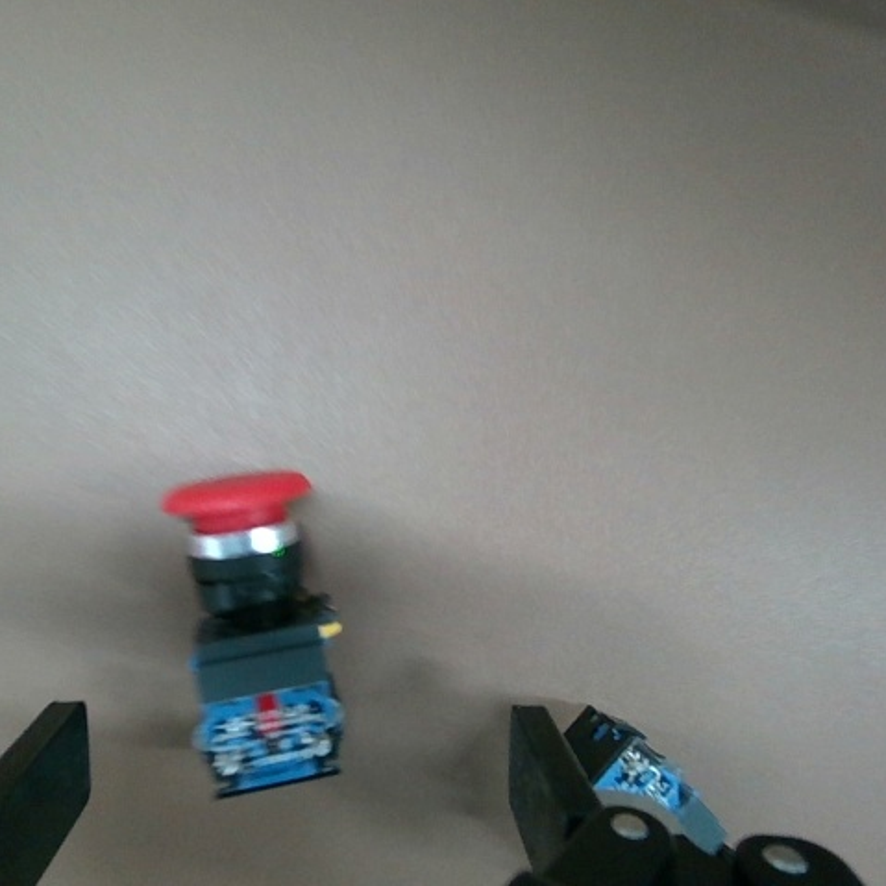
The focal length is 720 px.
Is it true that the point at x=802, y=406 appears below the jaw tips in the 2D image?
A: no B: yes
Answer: A
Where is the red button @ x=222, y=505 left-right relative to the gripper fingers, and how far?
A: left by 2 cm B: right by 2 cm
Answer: A
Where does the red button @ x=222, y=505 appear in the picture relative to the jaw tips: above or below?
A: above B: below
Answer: A
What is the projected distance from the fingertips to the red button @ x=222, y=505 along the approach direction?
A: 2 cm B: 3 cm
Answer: A
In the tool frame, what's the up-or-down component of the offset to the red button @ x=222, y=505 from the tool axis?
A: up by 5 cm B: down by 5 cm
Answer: A
